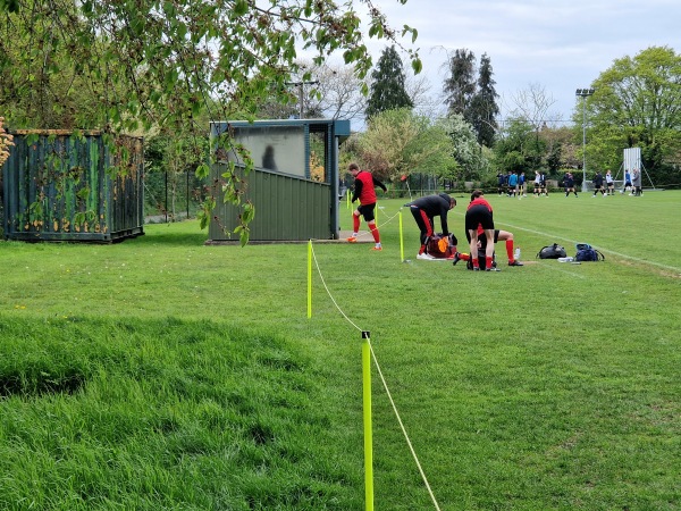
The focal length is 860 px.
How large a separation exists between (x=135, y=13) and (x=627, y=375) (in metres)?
4.79

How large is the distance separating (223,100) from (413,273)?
865 cm

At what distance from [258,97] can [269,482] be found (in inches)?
125

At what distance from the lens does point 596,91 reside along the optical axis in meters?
79.9

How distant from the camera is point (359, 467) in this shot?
5.00 metres

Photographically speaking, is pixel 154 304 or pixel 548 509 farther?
pixel 154 304

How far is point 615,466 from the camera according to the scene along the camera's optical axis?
5109 millimetres

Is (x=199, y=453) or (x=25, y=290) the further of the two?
(x=25, y=290)

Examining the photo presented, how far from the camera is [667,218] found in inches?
1101

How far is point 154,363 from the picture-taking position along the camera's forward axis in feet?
21.6

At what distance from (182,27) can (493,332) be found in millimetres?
5027

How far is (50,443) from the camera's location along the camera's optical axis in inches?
188

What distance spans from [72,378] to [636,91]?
259 ft

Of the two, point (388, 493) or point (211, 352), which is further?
point (211, 352)

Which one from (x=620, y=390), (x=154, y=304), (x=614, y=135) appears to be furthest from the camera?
(x=614, y=135)

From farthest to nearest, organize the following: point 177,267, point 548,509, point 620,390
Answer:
point 177,267
point 620,390
point 548,509

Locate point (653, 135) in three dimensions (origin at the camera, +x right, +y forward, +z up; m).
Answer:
(27.44, 75.06, 10.51)

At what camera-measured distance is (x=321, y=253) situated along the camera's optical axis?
1836 cm

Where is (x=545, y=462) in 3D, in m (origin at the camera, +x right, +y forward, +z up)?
(1.24, 5.17, -1.25)

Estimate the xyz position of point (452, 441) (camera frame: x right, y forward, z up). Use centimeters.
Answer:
(73, 558, -121)

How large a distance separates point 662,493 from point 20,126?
5120 mm

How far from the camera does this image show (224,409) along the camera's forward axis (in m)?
5.64

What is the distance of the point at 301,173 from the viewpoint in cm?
2188
